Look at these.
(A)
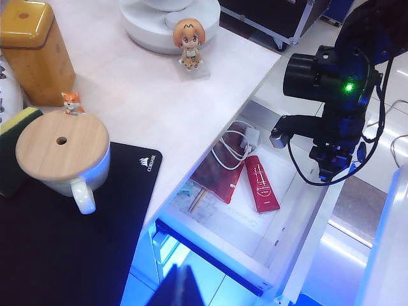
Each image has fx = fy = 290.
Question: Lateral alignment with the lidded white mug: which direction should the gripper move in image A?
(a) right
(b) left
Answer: b

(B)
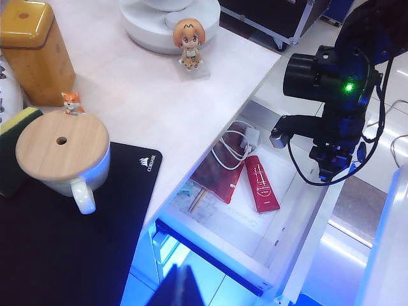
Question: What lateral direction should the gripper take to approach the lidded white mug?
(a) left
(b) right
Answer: a

